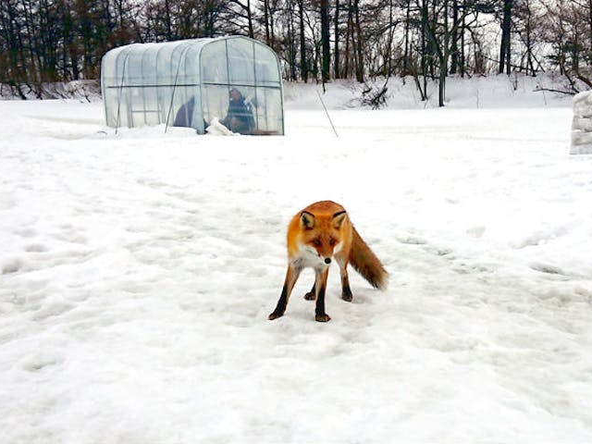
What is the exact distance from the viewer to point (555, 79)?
34.8m

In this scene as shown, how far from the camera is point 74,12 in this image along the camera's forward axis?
47148mm

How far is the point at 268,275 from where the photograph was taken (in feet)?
17.3

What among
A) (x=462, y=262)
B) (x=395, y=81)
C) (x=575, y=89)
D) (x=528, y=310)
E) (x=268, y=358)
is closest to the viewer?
(x=268, y=358)

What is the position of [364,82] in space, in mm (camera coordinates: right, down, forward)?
(5128, -10355, 39948)

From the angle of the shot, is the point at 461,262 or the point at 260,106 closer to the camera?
the point at 461,262

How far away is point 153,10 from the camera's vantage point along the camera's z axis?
45.4 metres

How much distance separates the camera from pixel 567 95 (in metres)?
32.6

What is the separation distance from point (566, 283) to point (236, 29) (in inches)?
1675

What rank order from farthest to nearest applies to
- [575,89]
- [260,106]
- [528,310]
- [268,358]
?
[575,89] → [260,106] → [528,310] → [268,358]

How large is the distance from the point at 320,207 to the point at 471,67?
3967cm

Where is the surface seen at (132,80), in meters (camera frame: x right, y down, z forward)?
(-6.32, -5.46, 20.81)

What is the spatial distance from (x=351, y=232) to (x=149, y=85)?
57.9 ft

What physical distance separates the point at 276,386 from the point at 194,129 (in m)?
15.9

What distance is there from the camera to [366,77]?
41790 mm

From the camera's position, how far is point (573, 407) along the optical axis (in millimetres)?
2849

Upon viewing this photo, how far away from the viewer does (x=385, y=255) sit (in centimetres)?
594

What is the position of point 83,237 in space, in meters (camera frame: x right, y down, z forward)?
(-2.50, 0.18, 6.33)

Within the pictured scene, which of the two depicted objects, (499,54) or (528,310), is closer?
(528,310)

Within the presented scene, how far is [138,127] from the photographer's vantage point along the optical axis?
2045 cm

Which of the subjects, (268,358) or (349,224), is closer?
(268,358)

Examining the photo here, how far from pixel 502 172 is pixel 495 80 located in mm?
30817

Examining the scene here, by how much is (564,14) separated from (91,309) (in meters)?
38.1
